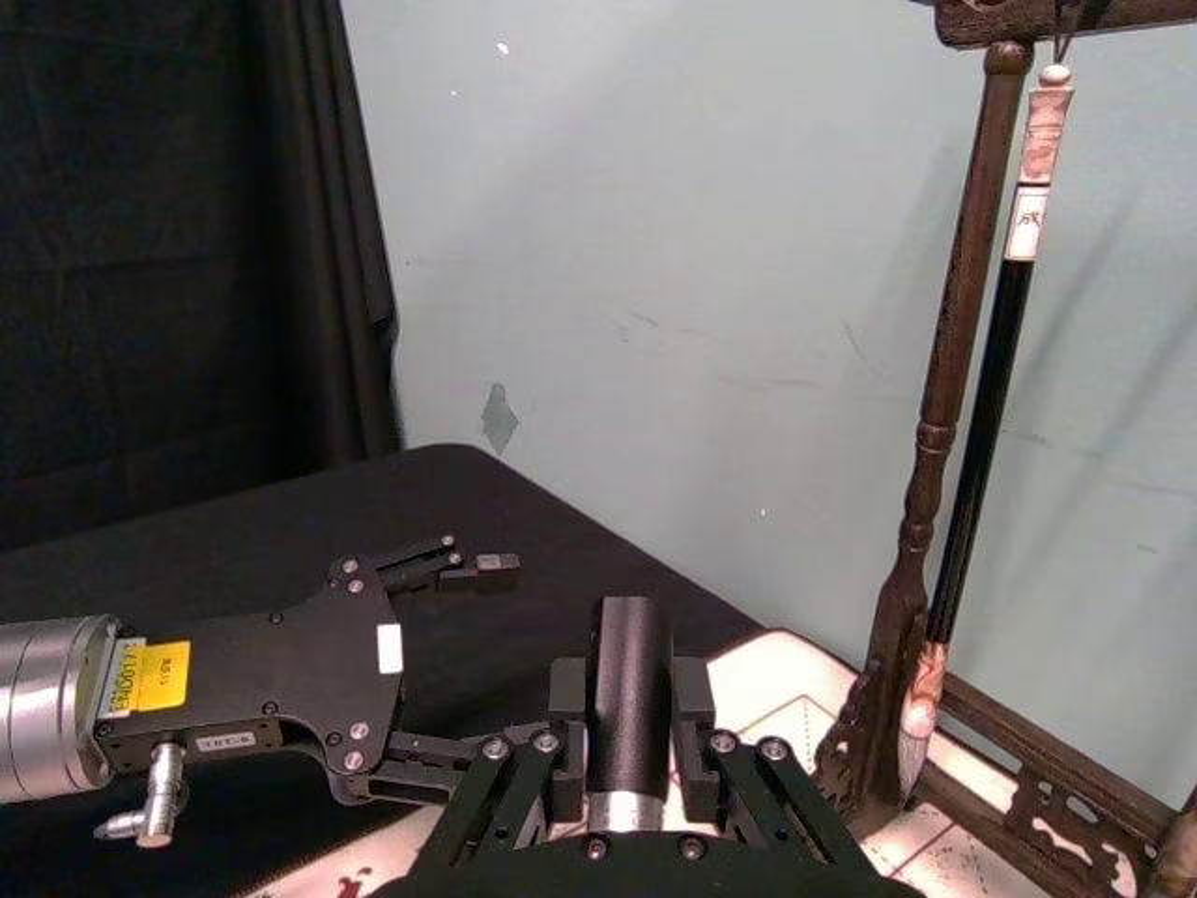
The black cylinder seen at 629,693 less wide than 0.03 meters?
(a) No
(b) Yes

b

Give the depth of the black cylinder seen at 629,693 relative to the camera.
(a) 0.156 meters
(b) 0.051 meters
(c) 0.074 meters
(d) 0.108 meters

a

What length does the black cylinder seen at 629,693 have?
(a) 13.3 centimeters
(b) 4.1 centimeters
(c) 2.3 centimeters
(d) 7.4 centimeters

b

